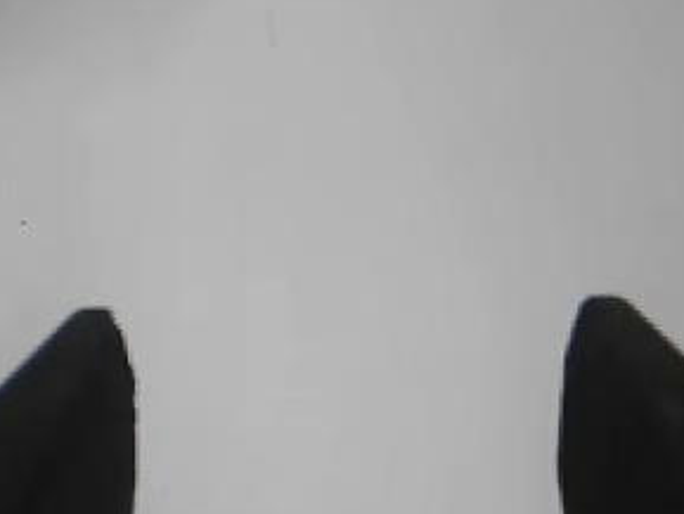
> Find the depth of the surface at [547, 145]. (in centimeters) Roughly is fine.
Estimated at 44 centimeters.
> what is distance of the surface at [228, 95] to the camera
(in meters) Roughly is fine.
The depth is 0.45 meters.
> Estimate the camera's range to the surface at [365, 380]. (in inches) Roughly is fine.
About 15 inches.
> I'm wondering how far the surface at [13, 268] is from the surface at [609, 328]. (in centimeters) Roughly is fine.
Around 34 centimeters.
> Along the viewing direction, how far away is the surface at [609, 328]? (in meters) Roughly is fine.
Around 0.11 meters.
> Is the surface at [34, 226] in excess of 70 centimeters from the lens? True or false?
false
